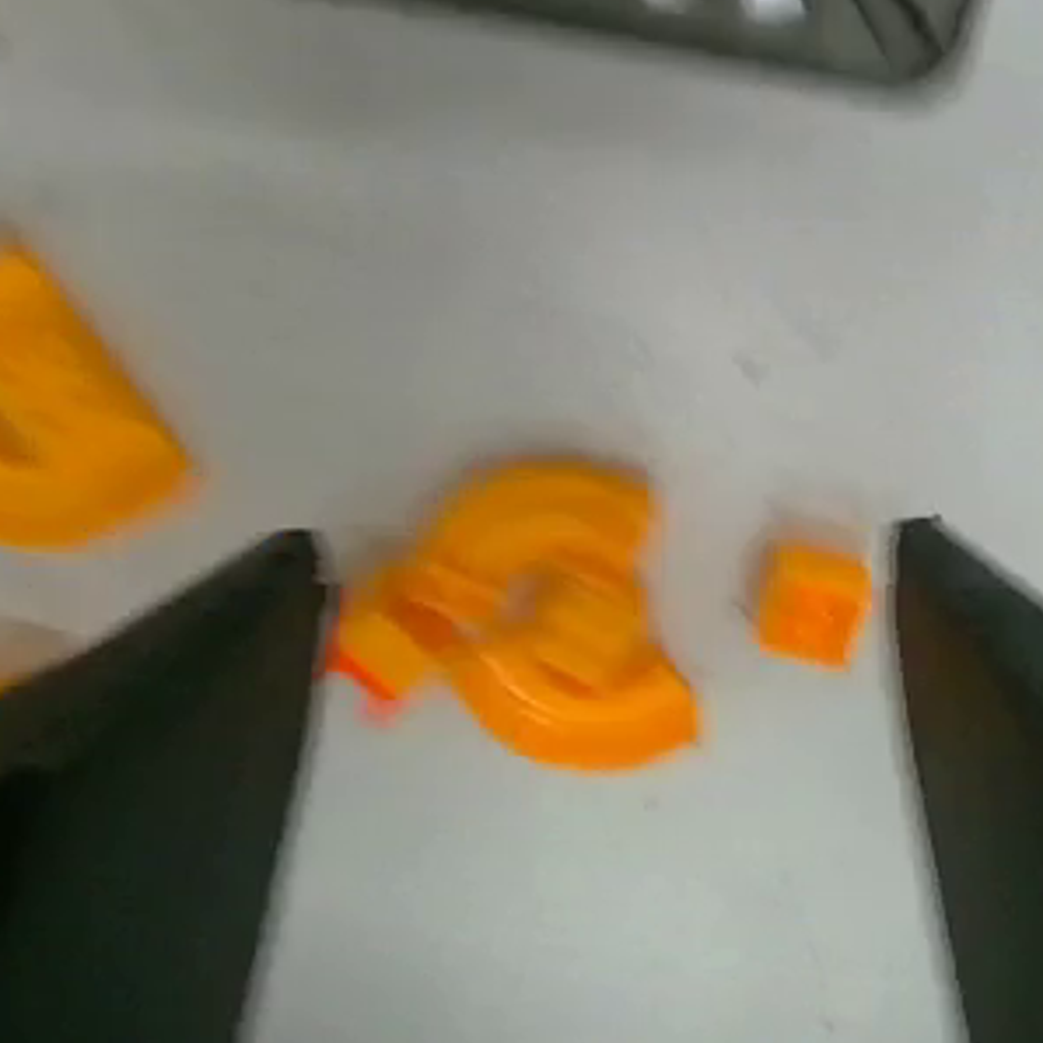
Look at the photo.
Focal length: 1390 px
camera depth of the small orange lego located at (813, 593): 0.22 m.
